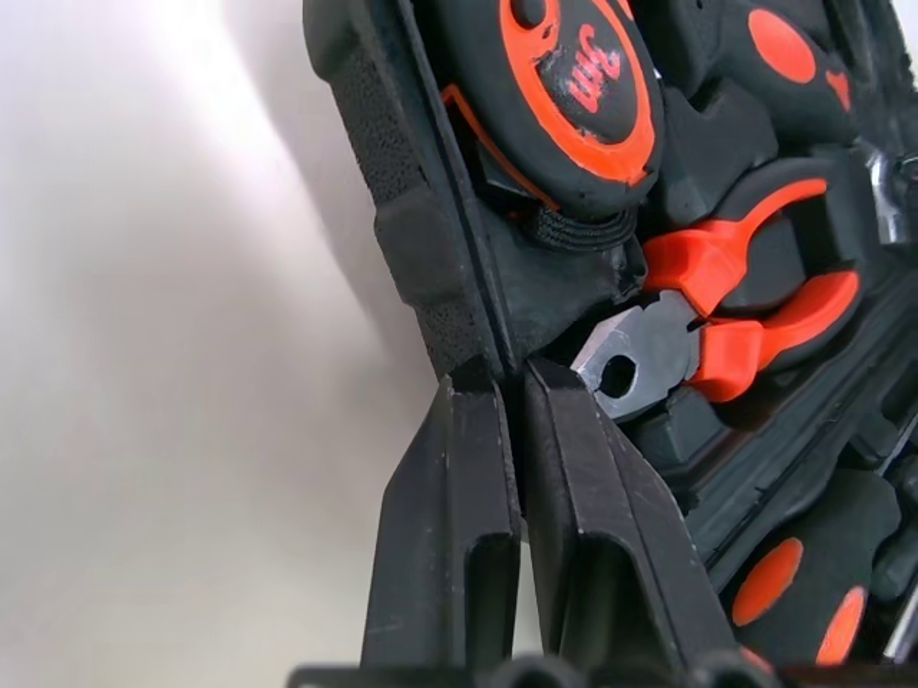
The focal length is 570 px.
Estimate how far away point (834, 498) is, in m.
0.143
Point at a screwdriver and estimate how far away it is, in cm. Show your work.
Pixel: (798, 605)
Endpoints: (767, 544), (868, 587)
Apparent span = sqrt((868 - 767)^2 + (587 - 544)^2) = 110 px
Actual span: about 2.4 cm
Depth = focal length * actual span / apparent span = 570 * 2.4 / 110 = 12.4 cm
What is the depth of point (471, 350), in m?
0.095
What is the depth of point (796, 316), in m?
0.143
